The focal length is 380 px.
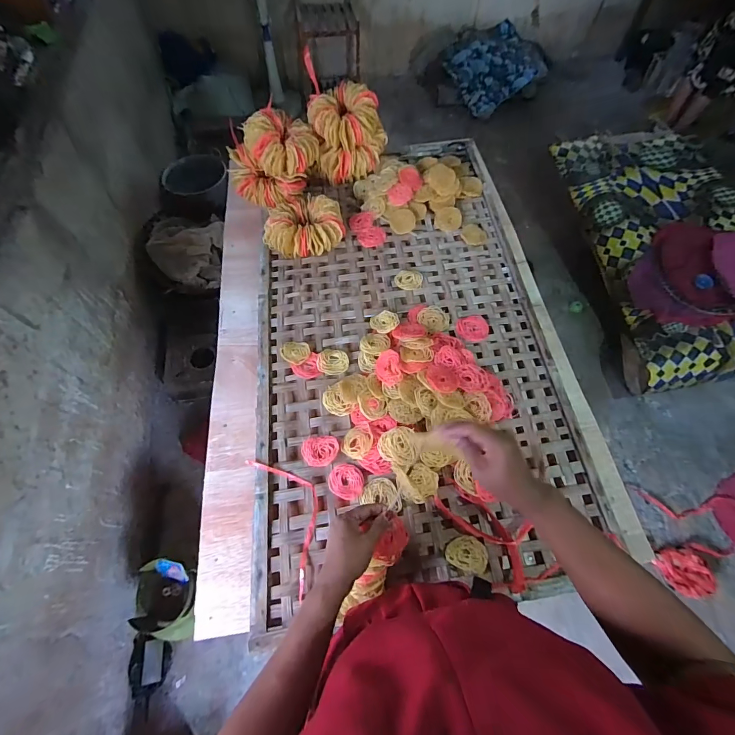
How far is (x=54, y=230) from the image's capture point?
3.458 feet

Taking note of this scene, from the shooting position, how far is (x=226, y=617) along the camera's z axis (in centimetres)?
58.7

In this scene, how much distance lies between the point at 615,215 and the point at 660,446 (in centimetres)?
92.0

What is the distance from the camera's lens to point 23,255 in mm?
928

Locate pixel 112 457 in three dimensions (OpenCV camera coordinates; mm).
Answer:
(-792, 279, 1160)

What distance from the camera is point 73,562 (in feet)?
3.059

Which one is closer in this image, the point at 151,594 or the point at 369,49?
the point at 151,594

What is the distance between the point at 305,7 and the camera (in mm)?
1957

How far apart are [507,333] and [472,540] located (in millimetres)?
441

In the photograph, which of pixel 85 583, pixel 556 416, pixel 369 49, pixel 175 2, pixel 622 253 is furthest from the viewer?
pixel 369 49

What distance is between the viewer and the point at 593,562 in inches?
16.05

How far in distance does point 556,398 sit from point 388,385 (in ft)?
1.123

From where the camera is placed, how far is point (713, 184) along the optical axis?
1547 mm

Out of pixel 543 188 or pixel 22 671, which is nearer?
pixel 22 671

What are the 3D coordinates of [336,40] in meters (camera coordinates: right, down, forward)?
(-0.177, -1.846, 2.118)

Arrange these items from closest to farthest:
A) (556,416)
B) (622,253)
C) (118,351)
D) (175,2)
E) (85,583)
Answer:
(556,416)
(85,583)
(118,351)
(622,253)
(175,2)

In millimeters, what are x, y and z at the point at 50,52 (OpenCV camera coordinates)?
(-1003, -995, 1182)

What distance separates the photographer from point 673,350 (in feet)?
4.427

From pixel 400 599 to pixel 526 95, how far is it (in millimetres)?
2785

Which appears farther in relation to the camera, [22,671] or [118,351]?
[118,351]

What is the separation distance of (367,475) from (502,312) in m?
0.485

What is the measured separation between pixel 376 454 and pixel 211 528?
315 mm

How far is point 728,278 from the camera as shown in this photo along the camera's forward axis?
4.325 feet
